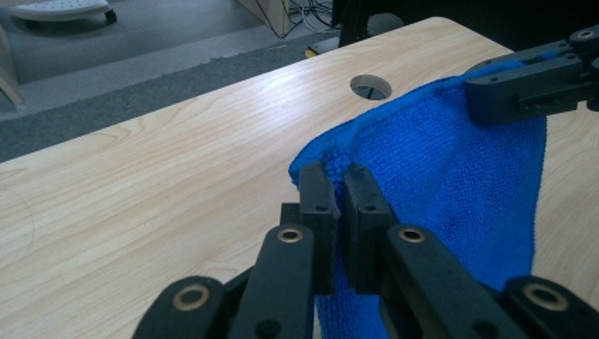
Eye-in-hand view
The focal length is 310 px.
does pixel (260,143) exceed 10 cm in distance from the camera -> Yep
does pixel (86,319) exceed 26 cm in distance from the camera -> Nope
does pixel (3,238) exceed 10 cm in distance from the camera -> Yep
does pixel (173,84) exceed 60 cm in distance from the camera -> Yep
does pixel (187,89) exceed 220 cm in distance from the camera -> Nope
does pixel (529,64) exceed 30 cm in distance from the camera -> Nope
